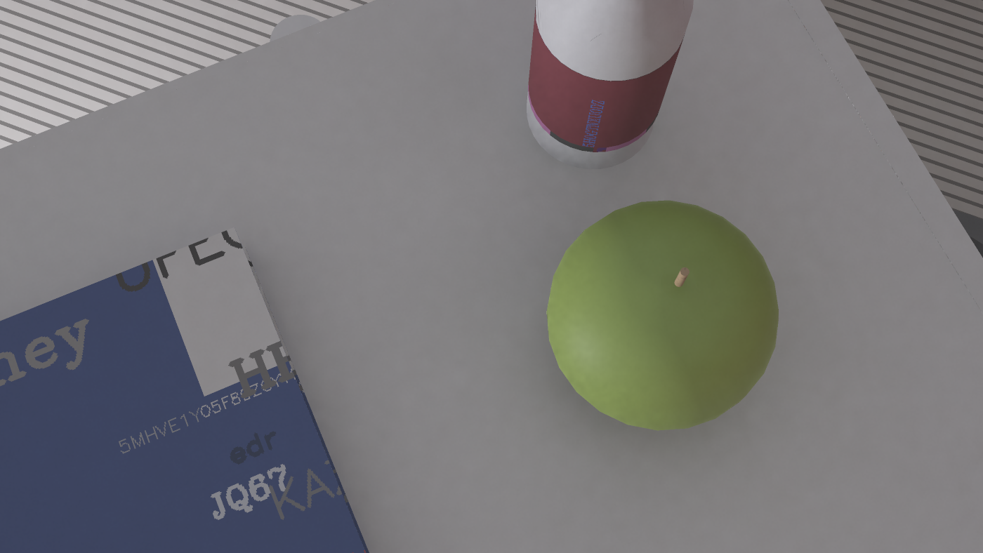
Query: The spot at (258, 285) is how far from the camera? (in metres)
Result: 0.399
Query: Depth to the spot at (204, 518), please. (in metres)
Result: 0.356
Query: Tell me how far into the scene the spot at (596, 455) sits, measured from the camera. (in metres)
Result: 0.384
